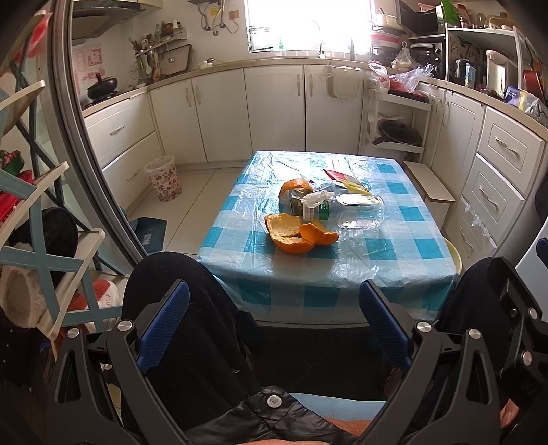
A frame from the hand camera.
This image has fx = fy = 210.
distance from camera to the point at (315, 198), in centimeters? Answer: 38.4
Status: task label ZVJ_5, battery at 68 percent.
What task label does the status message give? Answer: The task label is ZVJ_5.
How far from the floral trash basket at (163, 178) is the point at (315, 198), in centimeters? Answer: 113.4
From the camera's point of view, which is nearer: the spot at pixel (393, 243) or the floral trash basket at (163, 178)? Answer: spot at pixel (393, 243)
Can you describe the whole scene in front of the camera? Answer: This is a kitchen with white cabinets and drawers running along the walls under a long countertop. In the middle is a table with a shiny blue checked cover, holding orange peel, a clear container and a colourful wrapper. Dark gripper parts and dark clothing are visible near the bottom of the view.
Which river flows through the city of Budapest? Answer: The Danube flows through Budapest.
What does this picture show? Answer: It shows a kitchen with white cabinets and a blue-covered table that has orange peel and a few other items on it.
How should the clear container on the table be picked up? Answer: Grip it gently around its sides so that it isn't crushed and doesn't roll away.
So how far away from us is the low table at (394, 270) in this picture, in centimeters? Answer: 30.6
